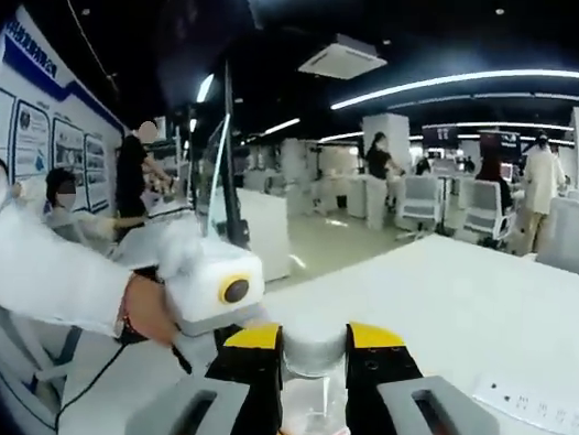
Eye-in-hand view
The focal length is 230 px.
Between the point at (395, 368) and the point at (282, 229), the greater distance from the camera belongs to the point at (282, 229).
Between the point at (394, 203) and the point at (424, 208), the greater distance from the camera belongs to the point at (394, 203).
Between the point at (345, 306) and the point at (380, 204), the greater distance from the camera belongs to the point at (380, 204).
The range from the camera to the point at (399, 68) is 299 centimetres.
